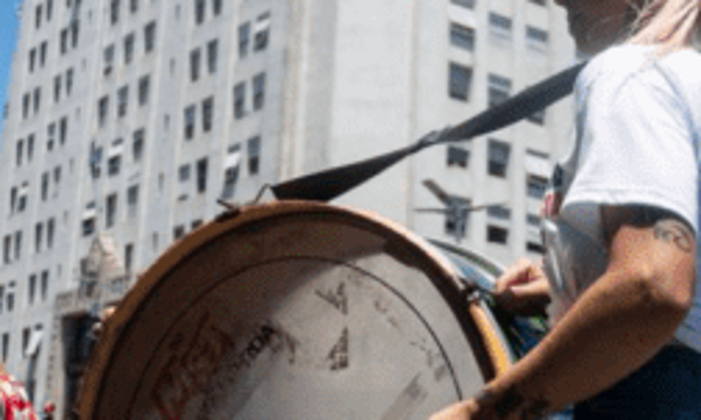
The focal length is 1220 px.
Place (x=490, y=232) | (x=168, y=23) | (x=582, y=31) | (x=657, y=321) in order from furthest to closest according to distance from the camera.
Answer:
(x=168, y=23) → (x=490, y=232) → (x=582, y=31) → (x=657, y=321)

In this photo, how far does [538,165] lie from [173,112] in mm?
14620

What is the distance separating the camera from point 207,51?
48294 millimetres

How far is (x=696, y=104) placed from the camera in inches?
67.7

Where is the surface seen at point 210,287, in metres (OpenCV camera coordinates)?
(-0.24, 0.13, 2.21)

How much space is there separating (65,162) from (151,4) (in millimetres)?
8186

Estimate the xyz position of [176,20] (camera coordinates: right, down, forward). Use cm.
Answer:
(-702, -775, 5068)

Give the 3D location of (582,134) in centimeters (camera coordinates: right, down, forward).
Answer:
(33, -11, 170)

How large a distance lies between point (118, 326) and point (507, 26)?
44.4 metres

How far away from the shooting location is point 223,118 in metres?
45.9

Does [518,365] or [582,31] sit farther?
[582,31]

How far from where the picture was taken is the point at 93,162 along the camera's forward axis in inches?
2099

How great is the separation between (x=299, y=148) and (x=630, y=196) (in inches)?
1614

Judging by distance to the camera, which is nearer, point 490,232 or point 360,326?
point 360,326

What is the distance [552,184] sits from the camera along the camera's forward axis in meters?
1.96

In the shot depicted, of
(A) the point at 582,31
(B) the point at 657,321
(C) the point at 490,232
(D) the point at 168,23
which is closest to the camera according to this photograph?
(B) the point at 657,321

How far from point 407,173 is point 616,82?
40177 mm

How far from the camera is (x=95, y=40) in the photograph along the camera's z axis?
2184 inches

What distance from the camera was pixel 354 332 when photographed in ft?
6.73

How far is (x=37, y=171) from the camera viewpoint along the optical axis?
57474mm

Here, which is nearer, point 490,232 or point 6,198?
point 490,232

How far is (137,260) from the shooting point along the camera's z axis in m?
48.5

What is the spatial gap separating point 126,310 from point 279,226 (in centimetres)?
34
